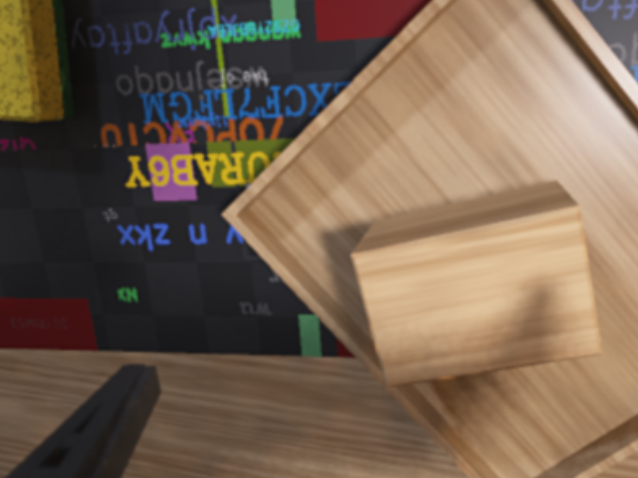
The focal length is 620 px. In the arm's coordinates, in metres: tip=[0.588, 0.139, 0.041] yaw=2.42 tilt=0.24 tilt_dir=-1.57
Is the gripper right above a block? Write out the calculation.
Block: pixel (478, 286)
Where the gripper would land: (444, 263)
Offset right in the image ≈ 0.011 m
Offset up in the image ≈ -0.008 m
Image right, in the arm's axes = (cos(yaw), sin(yaw)) = (cos(2.42), sin(2.42)) = (-0.751, 0.661)
Image up, in the arm's axes = (-sin(yaw), cos(yaw)) = (-0.661, -0.751)
Move = offset right × image right + offset up × image up = 0.011 × (-0.751, 0.661) + (-0.008) × (-0.661, -0.751) = (-0.003, 0.013) m
New position = tip + move = (0.588, 0.139) + (-0.003, 0.013) = (0.585, 0.152) m
Distance to move = √((-0.003)² + 0.013²) = 0.013 m
Lined up (within 0.02 m)? 0.013 < 0.02, so yes
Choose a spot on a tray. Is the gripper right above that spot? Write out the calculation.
Tray: pixel (509, 129)
Where the gripper would land: (444, 263)
Offset right in the image ≈ 0.021 m
Offset up in the image ≈ 0.038 m
Image right, in the arm's axes = (cos(yaw), sin(yaw)) = (cos(2.42), sin(2.42)) = (-0.751, 0.661)
Image up, in the arm's axes = (-sin(yaw), cos(yaw)) = (-0.661, -0.751)
Move = offset right × image right + offset up × image up = 0.021 × (-0.751, 0.661) + 0.038 × (-0.661, -0.751) = (-0.041, -0.015) m
New position = tip + move = (0.588, 0.139) + (-0.041, -0.015) = (0.547, 0.124) m
Distance to move = √((-0.041)² + (-0.015)²) = 0.044 m
Lined up (within 0.02 m)? 0.044 ≥ 0.02, so no
